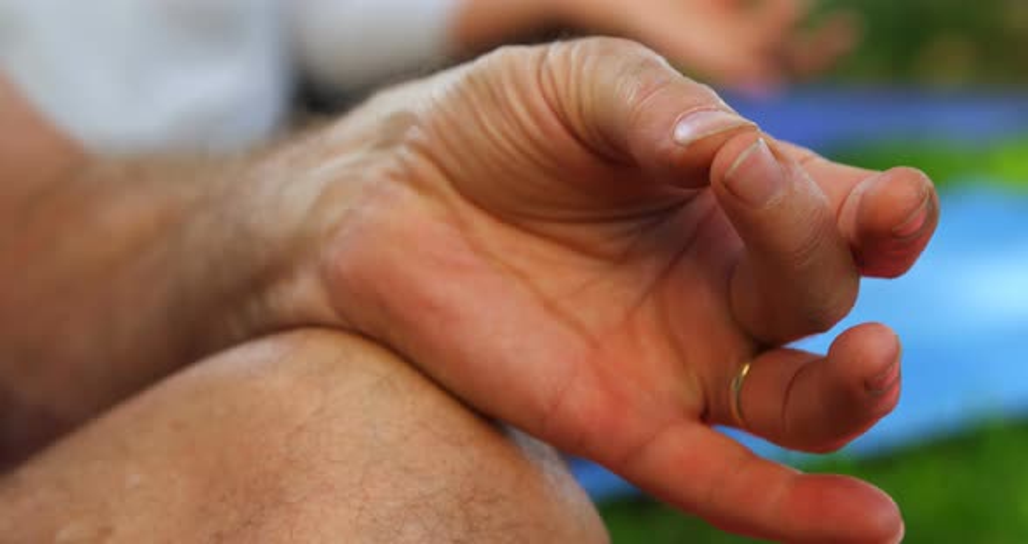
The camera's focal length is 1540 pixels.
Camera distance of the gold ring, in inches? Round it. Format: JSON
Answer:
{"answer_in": 19}
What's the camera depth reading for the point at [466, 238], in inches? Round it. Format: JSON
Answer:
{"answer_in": 21}
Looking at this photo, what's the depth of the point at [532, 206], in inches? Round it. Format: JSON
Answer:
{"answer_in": 20}
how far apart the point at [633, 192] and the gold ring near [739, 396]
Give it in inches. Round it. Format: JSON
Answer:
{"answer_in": 3}
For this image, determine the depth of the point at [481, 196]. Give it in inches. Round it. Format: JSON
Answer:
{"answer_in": 20}
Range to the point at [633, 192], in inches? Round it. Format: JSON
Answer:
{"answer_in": 19}
